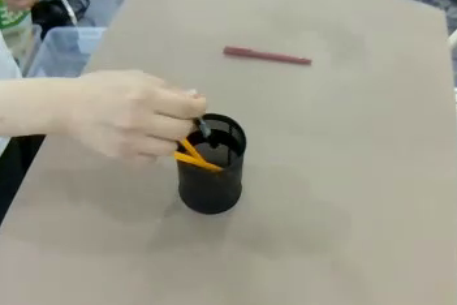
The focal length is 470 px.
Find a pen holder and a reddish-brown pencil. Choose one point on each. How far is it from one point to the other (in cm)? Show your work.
Pen holder: pixel (206, 190), depth ≈ 55.1 cm
Reddish-brown pencil: pixel (232, 51), depth ≈ 72.9 cm
Offset across the image ≈ 23.6 cm
Depth offset = 72.9 − 55.1 = 17.8 cm
Straight-line distance = √(offset across the image² + depth offset²) = √(23.6² + 17.8²) = 29.6 cm
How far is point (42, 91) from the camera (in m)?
0.438
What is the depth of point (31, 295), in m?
0.553
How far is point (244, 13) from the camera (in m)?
0.778
